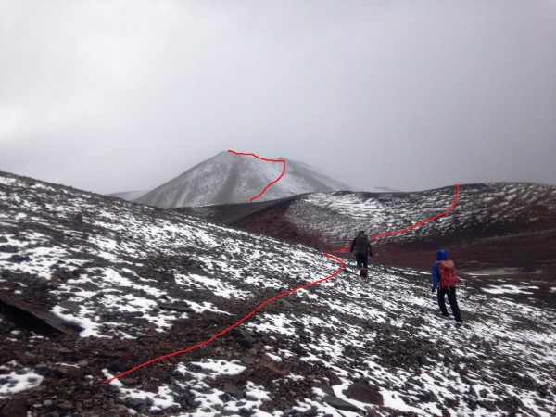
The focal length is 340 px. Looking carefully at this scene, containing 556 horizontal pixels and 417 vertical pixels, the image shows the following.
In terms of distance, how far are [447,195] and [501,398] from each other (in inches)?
1963

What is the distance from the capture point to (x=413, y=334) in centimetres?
1170

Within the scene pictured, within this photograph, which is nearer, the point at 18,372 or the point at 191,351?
the point at 18,372

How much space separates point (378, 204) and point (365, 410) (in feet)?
167

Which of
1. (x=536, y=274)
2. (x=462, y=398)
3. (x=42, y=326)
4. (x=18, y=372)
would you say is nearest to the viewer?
(x=18, y=372)

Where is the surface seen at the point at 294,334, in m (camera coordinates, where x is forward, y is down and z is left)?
(9.30, 3.46, -0.44)

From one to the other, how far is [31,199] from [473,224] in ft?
155

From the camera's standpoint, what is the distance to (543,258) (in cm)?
3303

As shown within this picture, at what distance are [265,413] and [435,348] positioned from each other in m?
7.36

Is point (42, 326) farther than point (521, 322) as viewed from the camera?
No

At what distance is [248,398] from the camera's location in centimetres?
595

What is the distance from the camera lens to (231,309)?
10.4 m

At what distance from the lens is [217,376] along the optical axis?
6.45 metres

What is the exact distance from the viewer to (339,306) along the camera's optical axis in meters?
13.1

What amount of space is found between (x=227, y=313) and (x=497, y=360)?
8890 mm

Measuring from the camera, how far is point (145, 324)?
317 inches

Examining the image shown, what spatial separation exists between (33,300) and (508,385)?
40.2 ft

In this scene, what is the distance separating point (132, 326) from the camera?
25.6 ft

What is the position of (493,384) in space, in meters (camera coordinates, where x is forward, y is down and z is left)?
(9.15, 4.72, -5.79)

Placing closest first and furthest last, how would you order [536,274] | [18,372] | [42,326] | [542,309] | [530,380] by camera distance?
[18,372], [42,326], [530,380], [542,309], [536,274]

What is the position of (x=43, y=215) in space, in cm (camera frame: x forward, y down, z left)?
(1470, 30, 1015)

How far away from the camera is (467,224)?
45.0 metres
